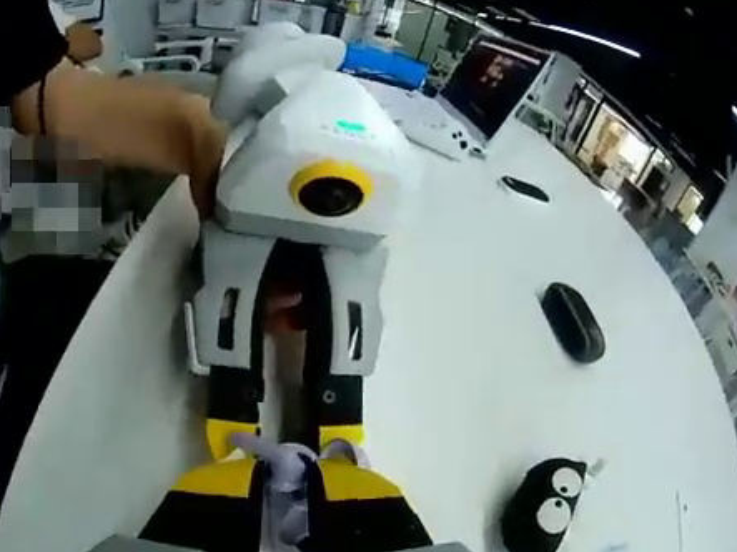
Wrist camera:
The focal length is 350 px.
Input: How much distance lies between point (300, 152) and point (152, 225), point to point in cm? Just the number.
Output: 18.7
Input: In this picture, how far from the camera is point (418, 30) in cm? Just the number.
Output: 487.7
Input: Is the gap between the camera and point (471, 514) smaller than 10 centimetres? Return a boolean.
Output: false
